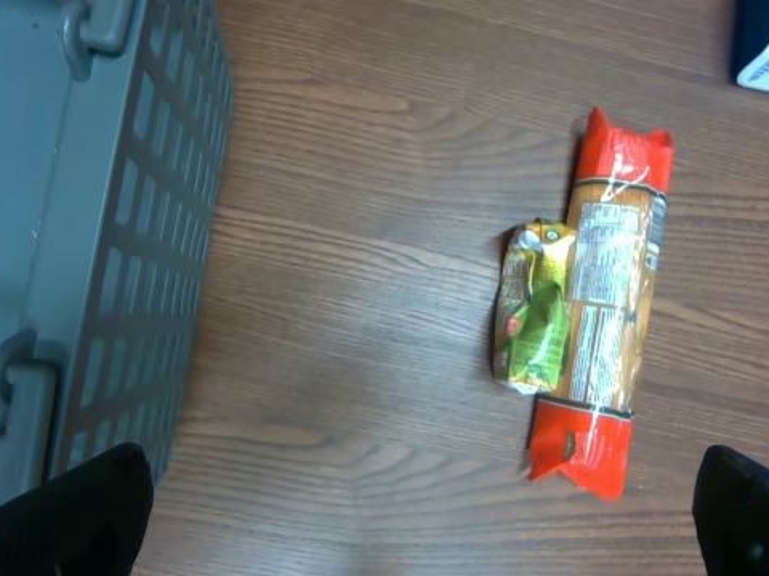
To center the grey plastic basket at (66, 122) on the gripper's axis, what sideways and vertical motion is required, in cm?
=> 11.7 cm left / 4.7 cm up.
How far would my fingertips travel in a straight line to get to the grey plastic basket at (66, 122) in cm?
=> Roughly 16.6 cm.
